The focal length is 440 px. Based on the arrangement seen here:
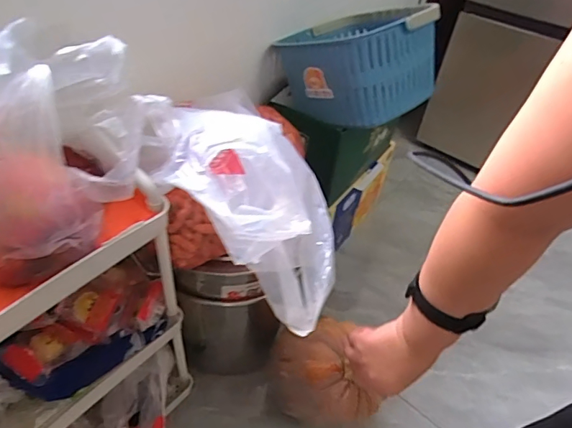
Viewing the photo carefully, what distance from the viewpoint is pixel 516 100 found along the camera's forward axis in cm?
140.9

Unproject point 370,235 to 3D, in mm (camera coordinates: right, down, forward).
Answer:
(233, 57, 1291)

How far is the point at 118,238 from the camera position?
1.522 ft

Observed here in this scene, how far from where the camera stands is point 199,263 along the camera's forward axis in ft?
2.060

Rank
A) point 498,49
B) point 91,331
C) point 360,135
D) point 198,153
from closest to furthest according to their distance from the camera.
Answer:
point 198,153
point 91,331
point 360,135
point 498,49

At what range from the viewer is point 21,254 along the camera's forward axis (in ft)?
1.289

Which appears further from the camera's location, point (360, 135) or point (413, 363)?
point (360, 135)

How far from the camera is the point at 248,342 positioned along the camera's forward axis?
959 millimetres

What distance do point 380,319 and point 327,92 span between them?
55.7 centimetres

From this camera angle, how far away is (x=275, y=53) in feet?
3.001

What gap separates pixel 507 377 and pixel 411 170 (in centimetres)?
63.4

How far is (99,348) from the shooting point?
2.185 ft

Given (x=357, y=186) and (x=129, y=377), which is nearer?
(x=129, y=377)

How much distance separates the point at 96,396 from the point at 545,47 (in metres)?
1.448

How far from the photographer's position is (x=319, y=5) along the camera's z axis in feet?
3.433

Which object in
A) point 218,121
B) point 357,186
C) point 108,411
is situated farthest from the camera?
point 357,186

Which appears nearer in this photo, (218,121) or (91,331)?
(218,121)

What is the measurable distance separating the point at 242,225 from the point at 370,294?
2.561 feet

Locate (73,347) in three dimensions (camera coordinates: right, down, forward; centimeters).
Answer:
(-31.3, 19.5, 63.2)

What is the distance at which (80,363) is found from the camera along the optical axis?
0.647 meters

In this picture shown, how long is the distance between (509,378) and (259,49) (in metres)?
0.893

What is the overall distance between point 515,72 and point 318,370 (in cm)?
115.4

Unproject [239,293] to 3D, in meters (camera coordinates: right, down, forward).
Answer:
(-0.077, 0.127, 0.718)
